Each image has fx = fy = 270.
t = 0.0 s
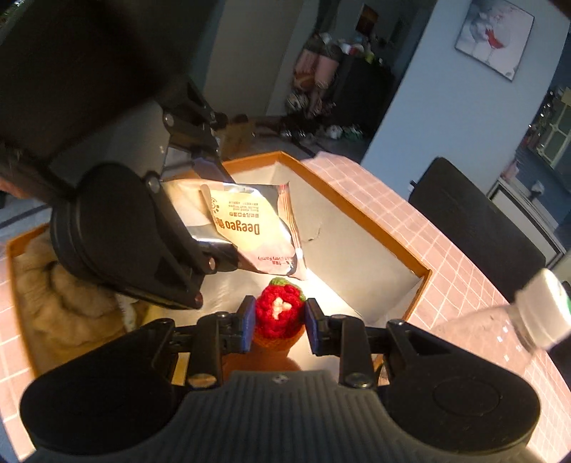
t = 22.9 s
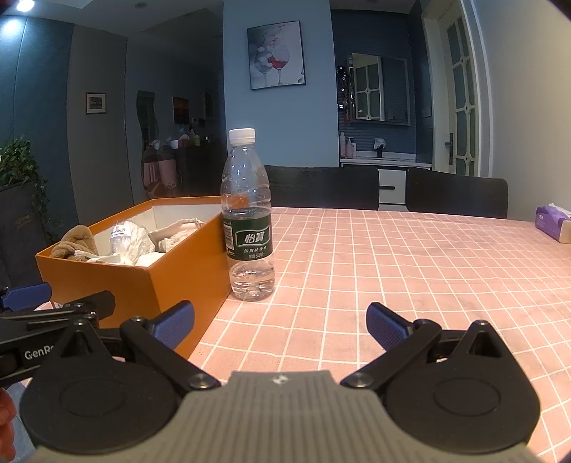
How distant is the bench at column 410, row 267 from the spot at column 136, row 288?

0.421 meters

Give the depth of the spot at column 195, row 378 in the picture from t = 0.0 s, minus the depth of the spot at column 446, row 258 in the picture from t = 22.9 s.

-0.407 meters

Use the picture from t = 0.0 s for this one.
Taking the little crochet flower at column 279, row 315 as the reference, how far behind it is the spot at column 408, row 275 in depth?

0.120 meters

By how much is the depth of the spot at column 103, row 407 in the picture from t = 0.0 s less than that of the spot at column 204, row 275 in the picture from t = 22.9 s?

0.263 meters

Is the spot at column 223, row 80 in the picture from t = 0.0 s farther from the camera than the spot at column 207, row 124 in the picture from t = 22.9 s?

no

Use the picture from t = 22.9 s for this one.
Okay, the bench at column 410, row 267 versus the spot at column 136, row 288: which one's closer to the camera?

the spot at column 136, row 288

